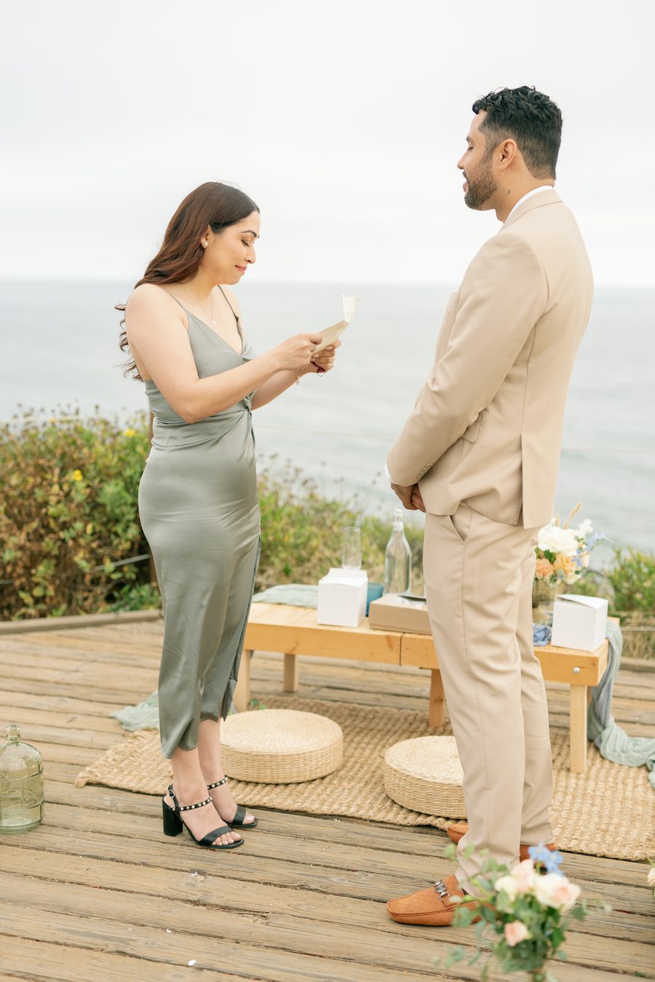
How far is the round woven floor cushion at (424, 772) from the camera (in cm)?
296.9
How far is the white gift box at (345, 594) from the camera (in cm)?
359.6
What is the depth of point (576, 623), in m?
3.398
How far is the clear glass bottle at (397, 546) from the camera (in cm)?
370.3
